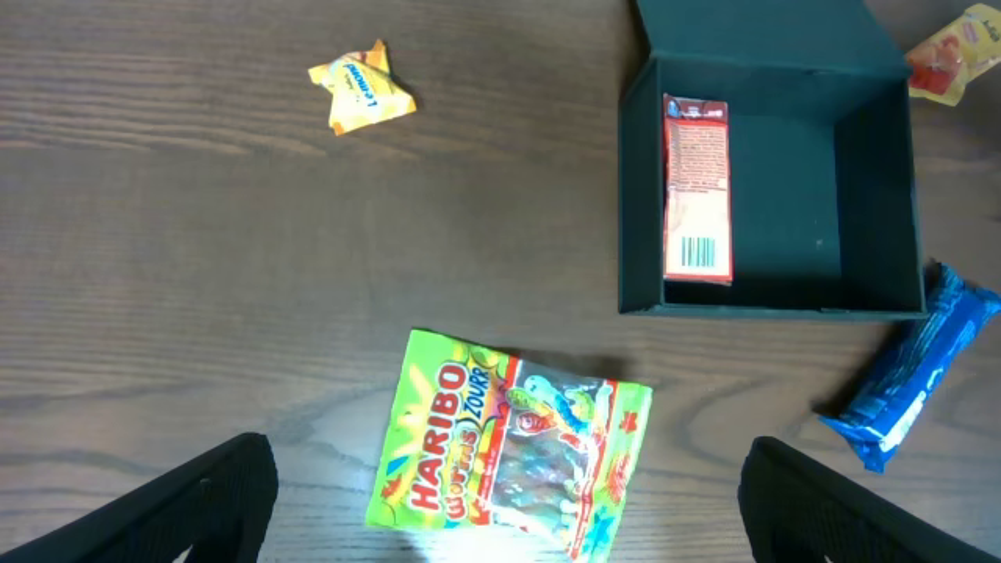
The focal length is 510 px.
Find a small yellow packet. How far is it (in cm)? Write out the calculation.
Pixel: (373, 100)
Endpoints: (347, 54), (375, 122)
Size in the image = √((375 - 347)² + (122 - 54)²) = 74 px
True size ≈ 5.8 cm
Distance = focal length · true size / size in the image = 510 · 5.8 / 74 = 40.0 cm
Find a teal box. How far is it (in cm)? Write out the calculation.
Pixel: (798, 60)
Endpoints: (620, 160), (912, 160)
Size in the image = 912 - 620 = 292 px
True size ≈ 21.4 cm
Distance = focal length · true size / size in the image = 510 · 21.4 / 292 = 37.4 cm
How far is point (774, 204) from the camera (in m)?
0.437
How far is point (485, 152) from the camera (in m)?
0.421
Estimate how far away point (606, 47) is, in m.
0.442
